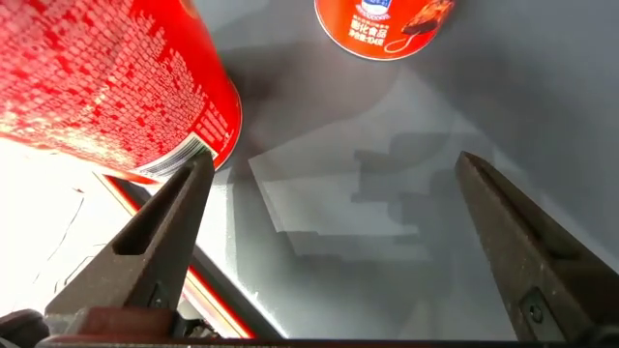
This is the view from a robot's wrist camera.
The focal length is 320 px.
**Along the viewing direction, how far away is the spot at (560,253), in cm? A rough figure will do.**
The spot at (560,253) sits about 8 cm away.

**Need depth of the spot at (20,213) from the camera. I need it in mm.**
Close to 160 mm.

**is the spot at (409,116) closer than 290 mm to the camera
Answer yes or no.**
yes

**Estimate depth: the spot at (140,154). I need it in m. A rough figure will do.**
Around 0.11 m.

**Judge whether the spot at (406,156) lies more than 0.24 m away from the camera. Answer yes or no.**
no

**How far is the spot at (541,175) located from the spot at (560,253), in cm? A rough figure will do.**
Close to 10 cm.

